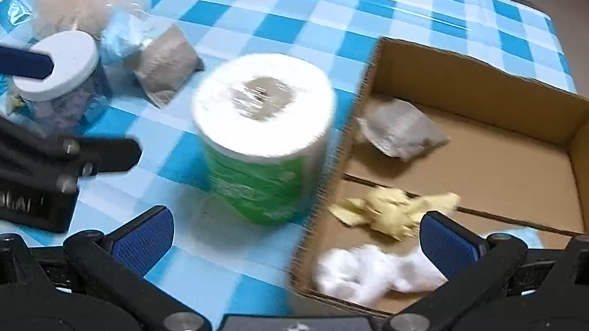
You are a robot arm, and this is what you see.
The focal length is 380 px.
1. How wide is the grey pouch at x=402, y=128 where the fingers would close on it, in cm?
~5.8 cm
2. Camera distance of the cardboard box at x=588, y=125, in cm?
~32.4 cm
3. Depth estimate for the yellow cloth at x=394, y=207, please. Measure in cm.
~28.3 cm
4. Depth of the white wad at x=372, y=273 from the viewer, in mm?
~241 mm
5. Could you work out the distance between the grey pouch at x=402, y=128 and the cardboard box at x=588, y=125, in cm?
~22.0 cm
